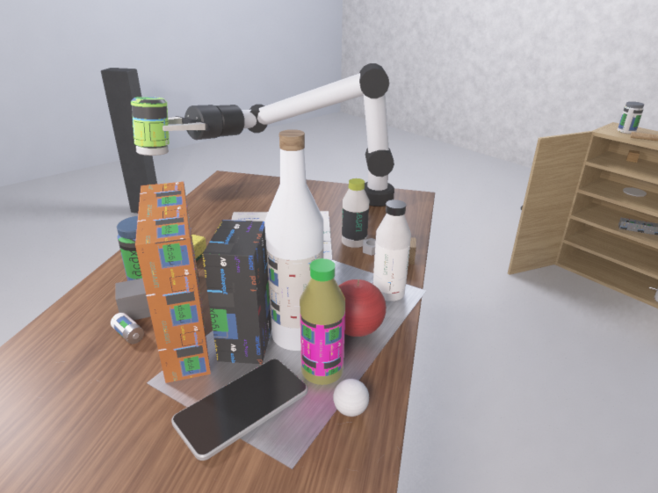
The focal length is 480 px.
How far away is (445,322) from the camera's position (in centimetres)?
201.0

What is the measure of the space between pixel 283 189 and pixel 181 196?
0.146m

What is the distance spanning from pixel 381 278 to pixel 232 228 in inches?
10.33

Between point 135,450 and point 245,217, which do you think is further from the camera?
point 245,217

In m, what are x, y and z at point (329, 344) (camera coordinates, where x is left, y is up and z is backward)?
(0.000, -0.121, -0.591)

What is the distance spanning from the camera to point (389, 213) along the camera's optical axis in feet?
2.359

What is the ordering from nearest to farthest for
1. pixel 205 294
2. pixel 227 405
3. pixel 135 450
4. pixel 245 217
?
pixel 135 450 < pixel 227 405 < pixel 205 294 < pixel 245 217

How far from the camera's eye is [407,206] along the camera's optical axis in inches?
43.12

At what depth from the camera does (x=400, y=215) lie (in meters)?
0.717

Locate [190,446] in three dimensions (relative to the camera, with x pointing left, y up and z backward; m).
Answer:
(0.154, -0.222, -0.532)

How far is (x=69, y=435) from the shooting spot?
55.3 cm

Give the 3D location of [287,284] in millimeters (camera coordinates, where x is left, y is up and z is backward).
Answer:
(54, -49, -622)

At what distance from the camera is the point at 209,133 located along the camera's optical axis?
1.103 meters

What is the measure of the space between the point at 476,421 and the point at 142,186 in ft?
4.426

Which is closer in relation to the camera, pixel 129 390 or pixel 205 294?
pixel 129 390

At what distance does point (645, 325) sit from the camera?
2010 mm

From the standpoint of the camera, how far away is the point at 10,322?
1977 mm

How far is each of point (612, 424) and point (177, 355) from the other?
1538mm

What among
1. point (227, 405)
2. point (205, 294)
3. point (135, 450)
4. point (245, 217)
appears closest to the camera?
point (135, 450)

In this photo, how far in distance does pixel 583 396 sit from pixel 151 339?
5.074ft

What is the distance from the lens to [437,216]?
2.866 meters

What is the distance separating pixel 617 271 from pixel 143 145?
224.2cm

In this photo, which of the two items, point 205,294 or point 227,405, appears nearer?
point 227,405
